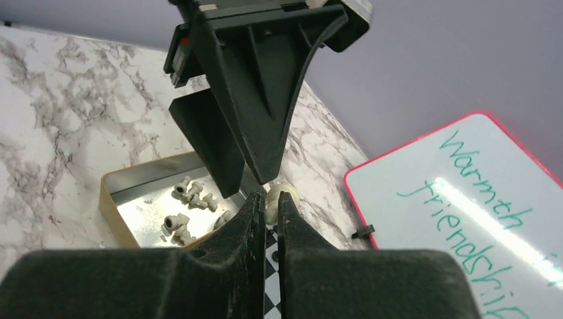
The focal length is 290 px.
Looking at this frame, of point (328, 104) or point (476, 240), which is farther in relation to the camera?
point (328, 104)

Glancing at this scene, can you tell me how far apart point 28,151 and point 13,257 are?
134mm

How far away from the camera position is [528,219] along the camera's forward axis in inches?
16.93

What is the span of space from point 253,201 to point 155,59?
0.564 metres

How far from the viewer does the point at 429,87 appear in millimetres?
616

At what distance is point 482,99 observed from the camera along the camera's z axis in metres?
0.545

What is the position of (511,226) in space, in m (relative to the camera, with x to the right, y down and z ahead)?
(0.348, 0.100, 0.434)

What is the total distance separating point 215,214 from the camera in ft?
1.344

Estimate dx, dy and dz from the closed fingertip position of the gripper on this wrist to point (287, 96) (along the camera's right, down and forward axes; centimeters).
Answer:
(0.7, -5.5, 1.3)

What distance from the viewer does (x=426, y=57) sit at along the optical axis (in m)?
0.613

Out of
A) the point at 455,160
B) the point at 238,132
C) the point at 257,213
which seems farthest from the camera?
the point at 455,160

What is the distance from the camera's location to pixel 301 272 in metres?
0.032

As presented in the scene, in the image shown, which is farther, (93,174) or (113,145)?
(113,145)

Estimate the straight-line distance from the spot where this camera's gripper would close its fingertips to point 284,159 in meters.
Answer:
0.421

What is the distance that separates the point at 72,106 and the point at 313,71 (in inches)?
24.59

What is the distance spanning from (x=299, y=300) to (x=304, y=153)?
0.587 meters

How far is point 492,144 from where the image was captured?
0.501 m

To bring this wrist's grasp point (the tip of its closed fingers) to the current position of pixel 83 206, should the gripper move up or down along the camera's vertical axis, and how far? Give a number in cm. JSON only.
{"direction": "down", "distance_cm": 3.4}

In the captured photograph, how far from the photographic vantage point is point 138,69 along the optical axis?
536mm

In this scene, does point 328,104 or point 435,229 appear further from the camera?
point 328,104

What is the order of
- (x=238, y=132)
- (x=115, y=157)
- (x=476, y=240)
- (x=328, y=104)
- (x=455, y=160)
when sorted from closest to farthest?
(x=238, y=132) → (x=115, y=157) → (x=476, y=240) → (x=455, y=160) → (x=328, y=104)

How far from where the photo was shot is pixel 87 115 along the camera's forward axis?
1.365 ft

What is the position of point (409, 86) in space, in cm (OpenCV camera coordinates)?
(28.5, -16.9, 64.9)

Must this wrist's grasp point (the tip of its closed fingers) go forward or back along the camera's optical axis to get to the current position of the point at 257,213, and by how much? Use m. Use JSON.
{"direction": "back", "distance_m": 0.040}

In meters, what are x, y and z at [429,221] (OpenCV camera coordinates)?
(0.246, 0.101, 0.482)

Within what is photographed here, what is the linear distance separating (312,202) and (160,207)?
0.864 feet

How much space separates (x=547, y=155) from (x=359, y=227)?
0.337 m
